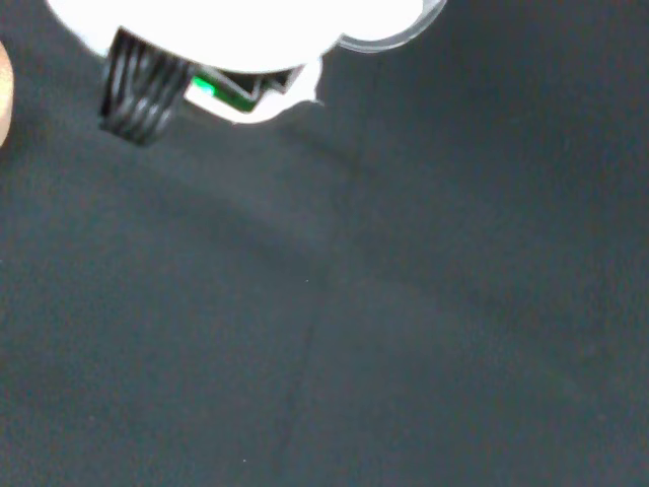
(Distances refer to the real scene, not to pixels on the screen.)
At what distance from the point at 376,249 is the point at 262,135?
0.096 meters

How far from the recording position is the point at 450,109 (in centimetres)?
44.5

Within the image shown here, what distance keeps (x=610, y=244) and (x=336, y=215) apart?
0.248 metres

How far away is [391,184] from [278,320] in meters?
0.124

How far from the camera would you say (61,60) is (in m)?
0.314

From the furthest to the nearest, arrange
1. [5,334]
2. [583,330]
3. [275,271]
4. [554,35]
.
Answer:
1. [554,35]
2. [583,330]
3. [275,271]
4. [5,334]

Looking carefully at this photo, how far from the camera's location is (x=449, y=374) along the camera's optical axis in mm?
373

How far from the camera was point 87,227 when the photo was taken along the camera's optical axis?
29.5 cm

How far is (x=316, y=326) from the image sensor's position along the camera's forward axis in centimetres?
33.9

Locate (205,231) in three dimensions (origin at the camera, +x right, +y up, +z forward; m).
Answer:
(-0.064, 0.007, 0.323)

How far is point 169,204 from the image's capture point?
1.045 ft

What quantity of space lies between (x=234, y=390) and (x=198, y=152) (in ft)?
0.418

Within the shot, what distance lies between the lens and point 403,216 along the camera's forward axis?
39.3cm

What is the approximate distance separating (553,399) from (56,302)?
12.09 inches

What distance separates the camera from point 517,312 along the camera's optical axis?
1.364 ft

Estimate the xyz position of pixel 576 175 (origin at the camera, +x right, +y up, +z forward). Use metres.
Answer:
(0.196, 0.055, 0.493)

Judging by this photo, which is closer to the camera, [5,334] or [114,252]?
[5,334]

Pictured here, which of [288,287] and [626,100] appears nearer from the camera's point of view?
[288,287]

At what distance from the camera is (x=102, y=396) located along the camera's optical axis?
276 millimetres

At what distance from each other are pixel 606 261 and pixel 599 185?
0.216 feet

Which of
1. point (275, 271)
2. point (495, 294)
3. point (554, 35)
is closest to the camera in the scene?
point (275, 271)

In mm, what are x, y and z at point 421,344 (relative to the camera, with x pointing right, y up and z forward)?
(56, -60, 369)

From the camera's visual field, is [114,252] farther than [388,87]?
No
